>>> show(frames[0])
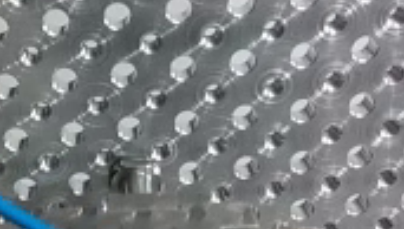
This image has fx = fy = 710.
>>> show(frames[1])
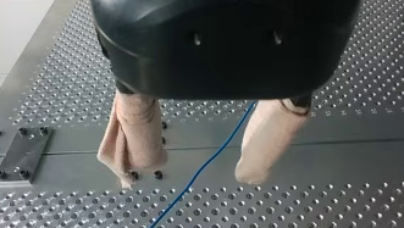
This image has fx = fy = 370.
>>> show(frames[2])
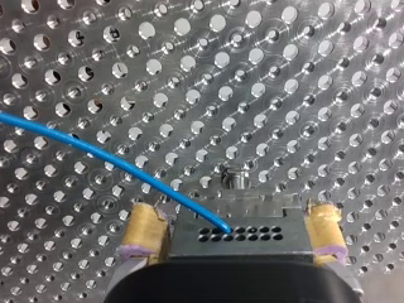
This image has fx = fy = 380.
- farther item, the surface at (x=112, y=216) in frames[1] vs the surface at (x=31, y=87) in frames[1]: The surface at (x=31, y=87) in frames[1]
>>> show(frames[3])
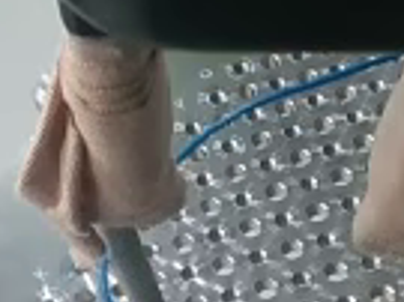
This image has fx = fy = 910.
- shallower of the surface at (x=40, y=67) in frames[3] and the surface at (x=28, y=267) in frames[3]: The surface at (x=28, y=267) in frames[3]
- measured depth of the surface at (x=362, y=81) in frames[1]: 569mm
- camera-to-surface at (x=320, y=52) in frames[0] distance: 242mm
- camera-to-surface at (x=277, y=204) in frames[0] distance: 263mm
